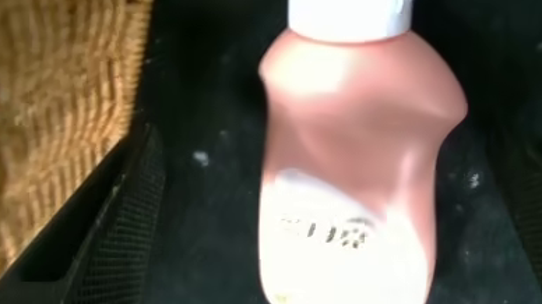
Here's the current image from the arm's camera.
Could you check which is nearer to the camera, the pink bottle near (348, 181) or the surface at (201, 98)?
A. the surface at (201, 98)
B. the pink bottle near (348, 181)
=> B
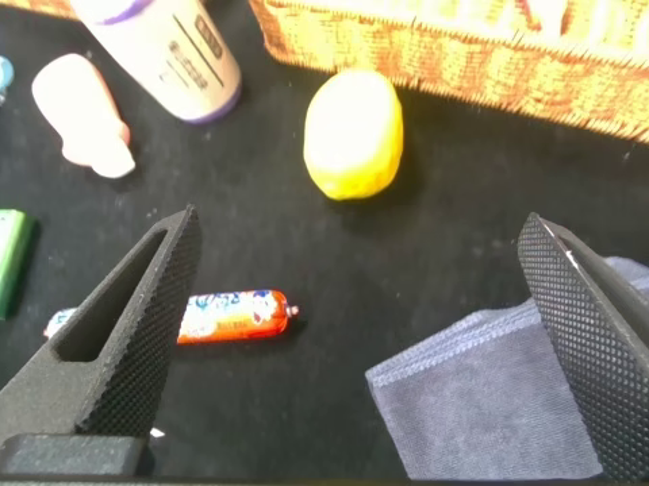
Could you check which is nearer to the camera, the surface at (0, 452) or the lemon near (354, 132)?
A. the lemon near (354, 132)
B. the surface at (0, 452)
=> B
